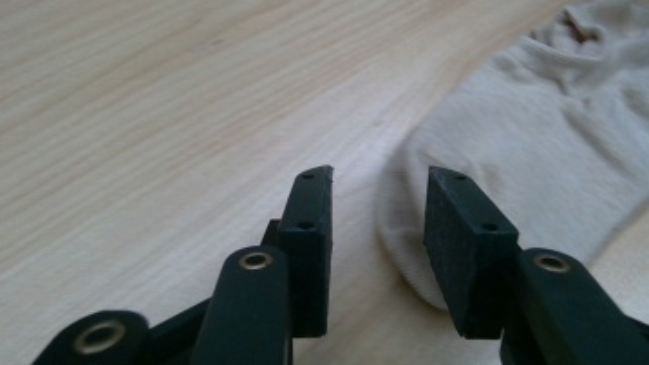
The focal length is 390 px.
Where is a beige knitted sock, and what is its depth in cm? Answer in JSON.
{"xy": [563, 127], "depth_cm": 16.9}
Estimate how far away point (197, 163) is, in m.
0.163
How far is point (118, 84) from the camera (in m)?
0.185
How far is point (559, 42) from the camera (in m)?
0.199
